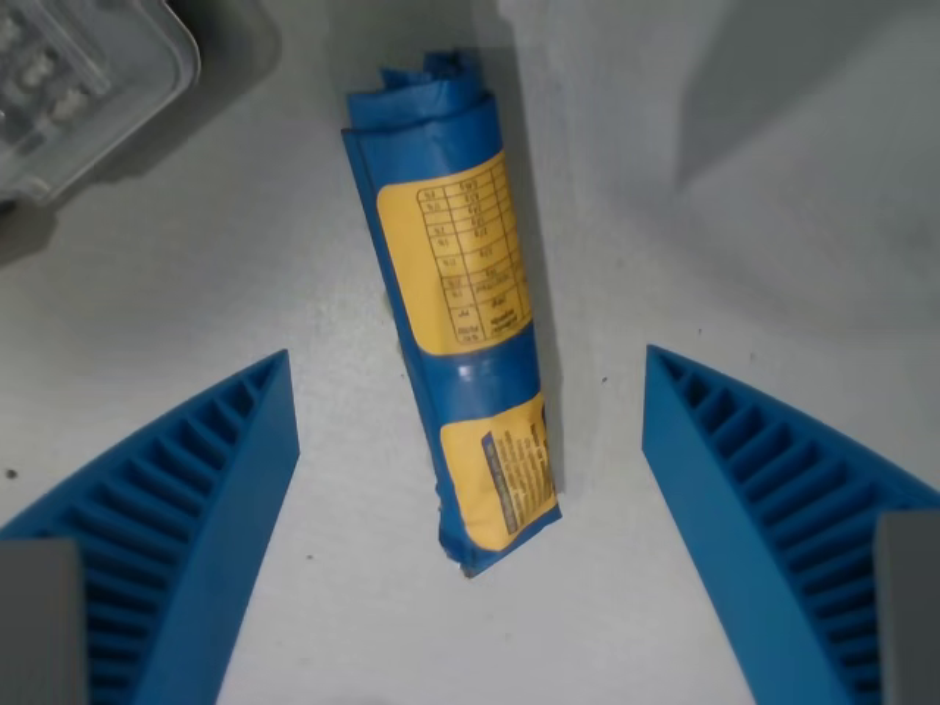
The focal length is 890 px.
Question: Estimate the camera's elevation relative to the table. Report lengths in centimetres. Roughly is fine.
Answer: 24cm

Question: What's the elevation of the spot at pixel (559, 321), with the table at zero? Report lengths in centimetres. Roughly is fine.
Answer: 0cm

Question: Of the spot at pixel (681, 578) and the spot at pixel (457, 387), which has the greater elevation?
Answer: the spot at pixel (457, 387)

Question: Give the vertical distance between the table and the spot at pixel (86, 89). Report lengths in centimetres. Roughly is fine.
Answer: 2cm

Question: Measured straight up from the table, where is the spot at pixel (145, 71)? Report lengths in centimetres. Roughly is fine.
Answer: 2cm

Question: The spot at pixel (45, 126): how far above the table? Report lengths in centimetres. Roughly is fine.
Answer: 2cm

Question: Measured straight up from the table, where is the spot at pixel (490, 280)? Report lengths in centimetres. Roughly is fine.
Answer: 3cm

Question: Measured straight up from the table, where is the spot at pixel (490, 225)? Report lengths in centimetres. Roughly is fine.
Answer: 3cm

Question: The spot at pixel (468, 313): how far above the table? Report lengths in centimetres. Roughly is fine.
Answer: 3cm

